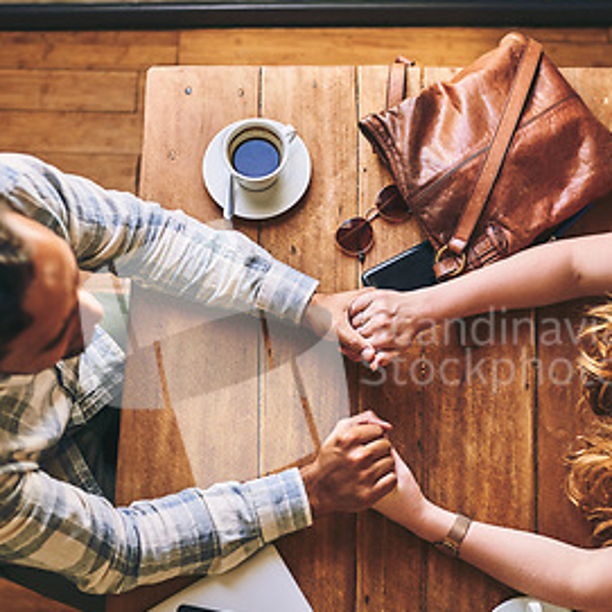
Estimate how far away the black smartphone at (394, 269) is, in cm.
137.3
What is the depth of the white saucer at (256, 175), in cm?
137.4
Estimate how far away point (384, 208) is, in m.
1.380
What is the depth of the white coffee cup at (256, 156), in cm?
135.7
